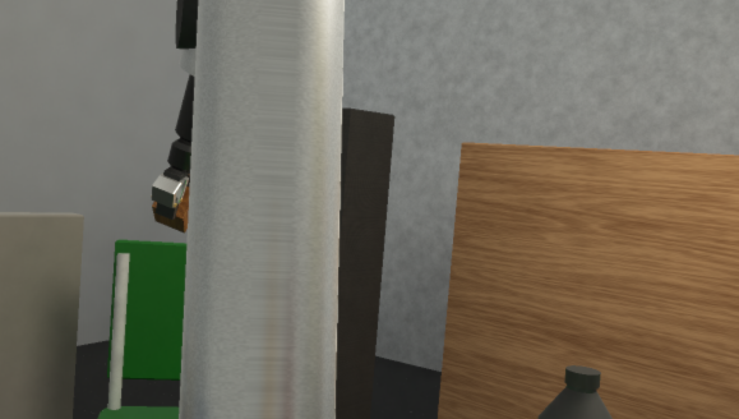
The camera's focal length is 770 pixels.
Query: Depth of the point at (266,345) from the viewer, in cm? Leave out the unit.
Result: 32.0
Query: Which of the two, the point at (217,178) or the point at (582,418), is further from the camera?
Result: point at (582,418)
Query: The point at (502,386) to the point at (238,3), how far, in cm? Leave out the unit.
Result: 210.9
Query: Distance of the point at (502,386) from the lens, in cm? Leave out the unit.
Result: 230.7
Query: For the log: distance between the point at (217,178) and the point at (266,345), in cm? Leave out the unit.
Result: 7.5
